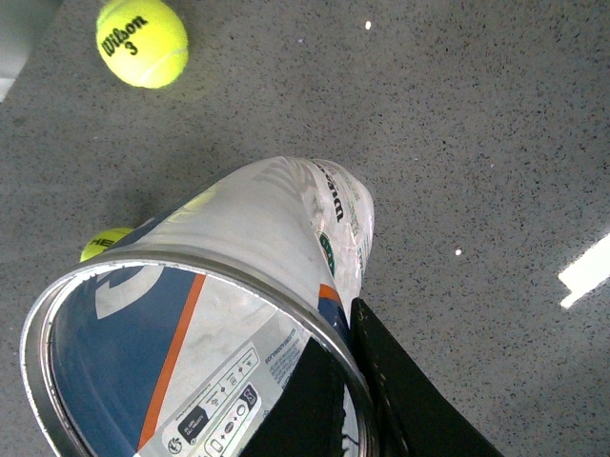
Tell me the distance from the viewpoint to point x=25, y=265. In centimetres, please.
39.9 centimetres.

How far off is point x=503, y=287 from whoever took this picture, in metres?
0.316 metres.

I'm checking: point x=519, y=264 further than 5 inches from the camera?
Yes.

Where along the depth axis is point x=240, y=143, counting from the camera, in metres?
0.340 metres.

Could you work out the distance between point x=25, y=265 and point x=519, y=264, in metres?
0.482 metres.

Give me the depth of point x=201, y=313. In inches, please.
5.3 inches.

